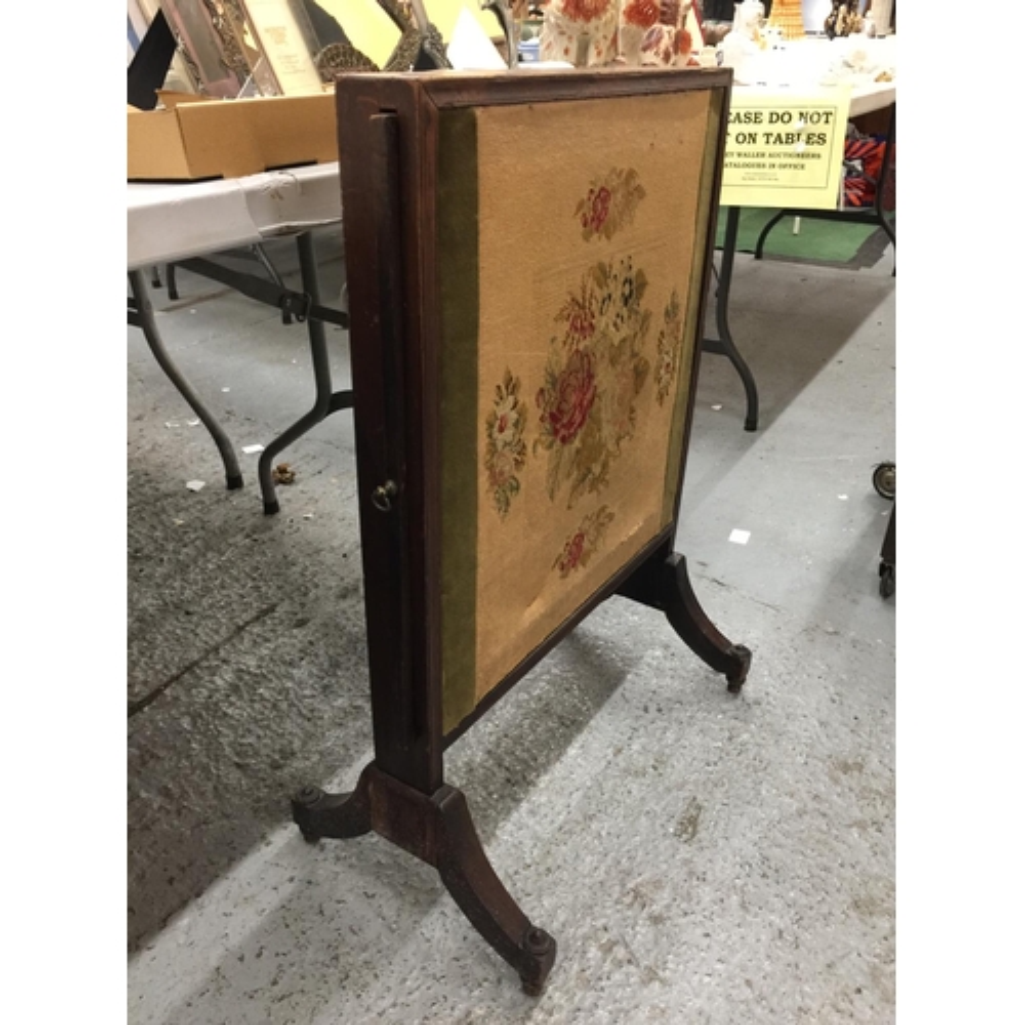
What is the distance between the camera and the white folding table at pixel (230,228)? approximately 2.68 m
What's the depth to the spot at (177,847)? approximately 2.94 m
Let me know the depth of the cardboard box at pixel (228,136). approximately 2.75 m
